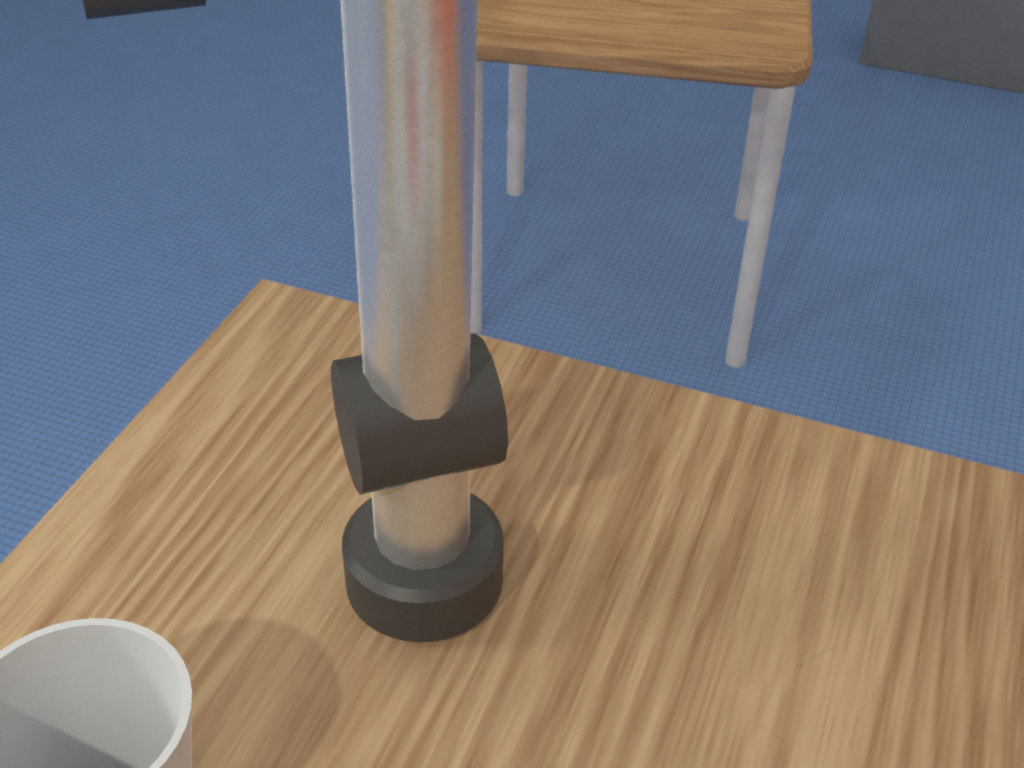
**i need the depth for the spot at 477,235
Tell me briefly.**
Maybe 170.4 cm.

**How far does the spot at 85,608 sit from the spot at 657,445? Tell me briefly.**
About 29.3 cm apart.

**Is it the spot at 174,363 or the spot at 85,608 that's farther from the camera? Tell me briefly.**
The spot at 174,363 sits farther back.

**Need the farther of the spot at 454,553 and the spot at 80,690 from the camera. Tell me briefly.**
Probably the spot at 454,553.

